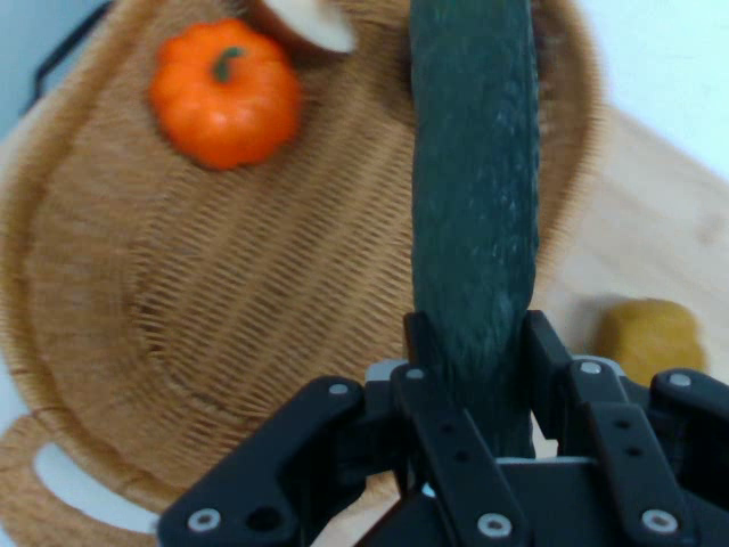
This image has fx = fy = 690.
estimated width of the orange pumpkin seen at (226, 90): 3.3 inches
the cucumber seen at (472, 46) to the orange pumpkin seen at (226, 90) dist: 9.2 inches
